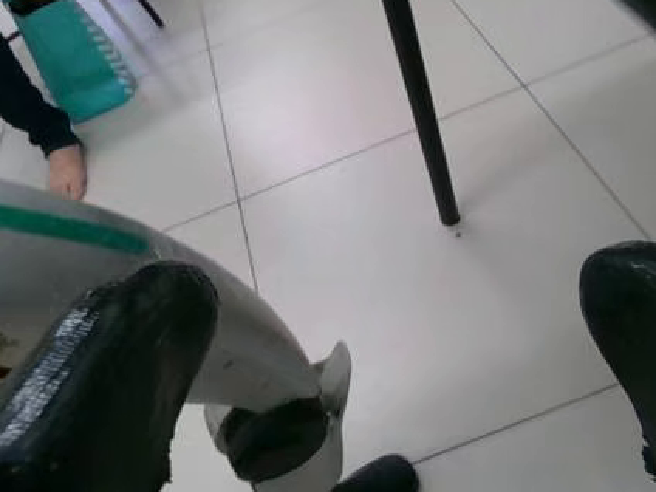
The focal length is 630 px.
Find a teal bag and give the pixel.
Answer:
[70, 45]

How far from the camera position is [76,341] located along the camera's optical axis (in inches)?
2.89

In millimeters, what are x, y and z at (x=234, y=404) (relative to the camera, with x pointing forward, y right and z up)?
(424, -62, -104)

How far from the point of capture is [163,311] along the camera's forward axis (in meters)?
0.087

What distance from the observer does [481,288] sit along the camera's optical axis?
0.918 meters

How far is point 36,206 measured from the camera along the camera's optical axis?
0.891 feet

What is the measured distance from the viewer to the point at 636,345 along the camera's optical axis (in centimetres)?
8.9

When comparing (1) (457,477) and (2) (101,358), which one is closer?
(2) (101,358)

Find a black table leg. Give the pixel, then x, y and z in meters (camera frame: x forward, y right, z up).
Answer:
(407, 56), at (0.721, 0.093, 0.222)

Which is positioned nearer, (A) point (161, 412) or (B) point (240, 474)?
(A) point (161, 412)

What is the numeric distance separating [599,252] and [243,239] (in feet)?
3.367

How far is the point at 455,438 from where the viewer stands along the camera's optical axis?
798 mm

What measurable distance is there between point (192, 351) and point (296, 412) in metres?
0.375

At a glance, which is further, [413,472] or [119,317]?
[413,472]

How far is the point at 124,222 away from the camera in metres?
0.316

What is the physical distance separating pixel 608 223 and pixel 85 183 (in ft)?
3.361

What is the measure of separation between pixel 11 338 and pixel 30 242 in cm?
4.0

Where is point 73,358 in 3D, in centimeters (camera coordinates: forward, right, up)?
(7.1, -2.8, -1.2)

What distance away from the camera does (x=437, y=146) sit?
0.829m
